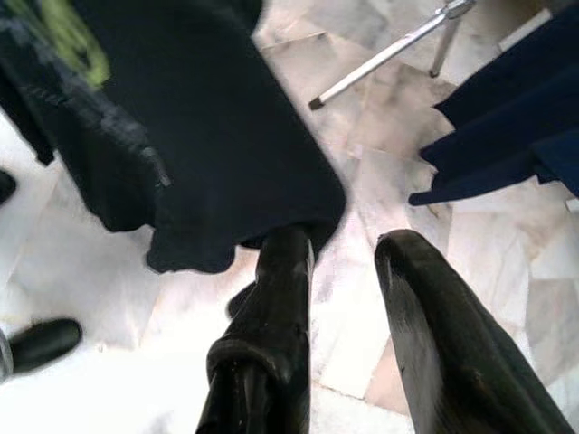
Out of the spot at 563,163 and the spot at 59,388, the one further from the camera is the spot at 59,388.
The straight-line distance between the spot at 59,388 and the spot at 1,198 is 33.1 centimetres.
In the real scene, the spot at 373,60 and the spot at 502,210 are separated by 60.6 centimetres, point to point.
The distance between the lens and the spot at 1,198 is 61.3 centimetres.
In this image, the depth of the spot at 66,231 is roughly 66.0 centimetres.
